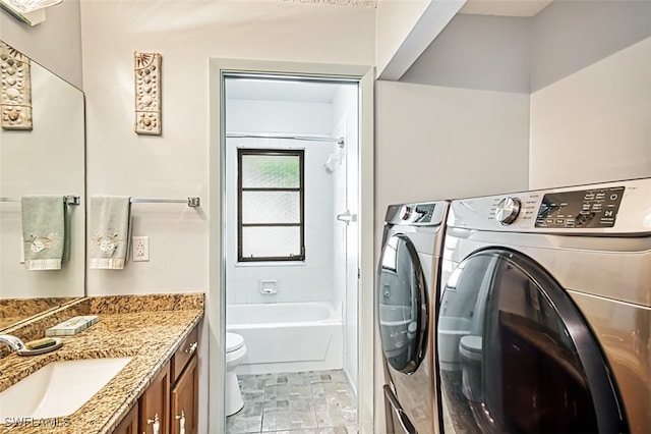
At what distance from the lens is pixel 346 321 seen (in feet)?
9.64

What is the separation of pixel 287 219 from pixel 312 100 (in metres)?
1.30

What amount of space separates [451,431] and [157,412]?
39.0 inches

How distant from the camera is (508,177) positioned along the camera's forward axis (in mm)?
2051

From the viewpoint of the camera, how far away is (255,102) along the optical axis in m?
3.65

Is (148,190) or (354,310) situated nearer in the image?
(148,190)

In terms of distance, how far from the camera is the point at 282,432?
2.16 m

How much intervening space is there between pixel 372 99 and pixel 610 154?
3.78 feet

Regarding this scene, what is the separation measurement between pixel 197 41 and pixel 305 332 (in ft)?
7.52

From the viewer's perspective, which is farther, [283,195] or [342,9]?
[283,195]

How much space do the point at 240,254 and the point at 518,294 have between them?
3255mm

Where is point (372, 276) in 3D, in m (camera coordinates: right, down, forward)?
(0.26, 0.33, 1.95)

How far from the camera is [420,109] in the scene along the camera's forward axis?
6.47ft

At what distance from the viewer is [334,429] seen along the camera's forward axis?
2193mm

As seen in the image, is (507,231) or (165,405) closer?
(507,231)

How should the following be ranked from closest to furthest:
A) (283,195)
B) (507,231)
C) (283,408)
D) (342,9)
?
(507,231), (342,9), (283,408), (283,195)

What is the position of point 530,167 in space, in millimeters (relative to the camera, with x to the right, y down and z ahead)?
(1214, -292, 2062)

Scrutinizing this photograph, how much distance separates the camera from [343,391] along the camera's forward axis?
2.65 m

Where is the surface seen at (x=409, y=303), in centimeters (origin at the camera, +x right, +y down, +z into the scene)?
(33, 34, 137)

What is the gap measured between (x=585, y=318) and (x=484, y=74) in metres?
1.75

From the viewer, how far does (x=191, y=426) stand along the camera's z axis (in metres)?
1.67

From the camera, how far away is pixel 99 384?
48.0 inches

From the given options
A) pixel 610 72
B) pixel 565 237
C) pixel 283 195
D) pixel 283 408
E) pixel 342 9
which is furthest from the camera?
pixel 283 195
